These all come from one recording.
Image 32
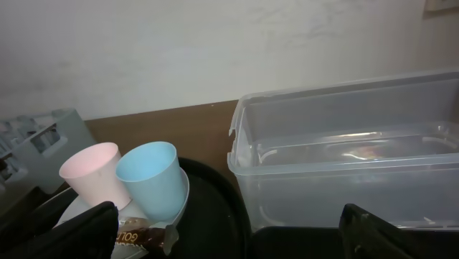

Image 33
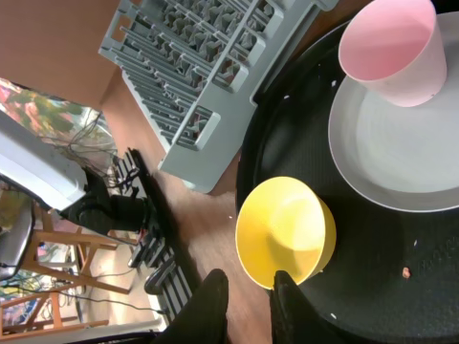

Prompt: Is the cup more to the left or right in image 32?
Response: Left

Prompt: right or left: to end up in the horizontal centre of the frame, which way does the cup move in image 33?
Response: Left

